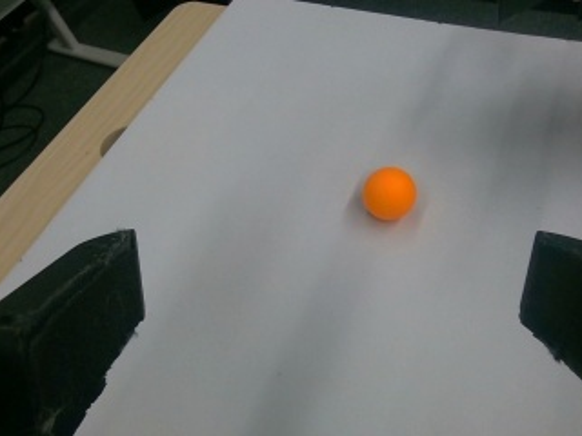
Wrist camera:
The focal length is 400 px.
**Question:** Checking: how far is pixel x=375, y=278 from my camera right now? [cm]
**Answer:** 28.7 cm.

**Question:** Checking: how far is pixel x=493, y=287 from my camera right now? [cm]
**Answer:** 27.3 cm.

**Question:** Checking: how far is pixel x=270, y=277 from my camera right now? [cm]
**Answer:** 29.7 cm.

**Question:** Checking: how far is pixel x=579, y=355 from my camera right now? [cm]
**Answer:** 7.1 cm.

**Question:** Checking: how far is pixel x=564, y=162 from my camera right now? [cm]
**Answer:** 31.7 cm.

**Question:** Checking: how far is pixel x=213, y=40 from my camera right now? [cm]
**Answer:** 45.4 cm.

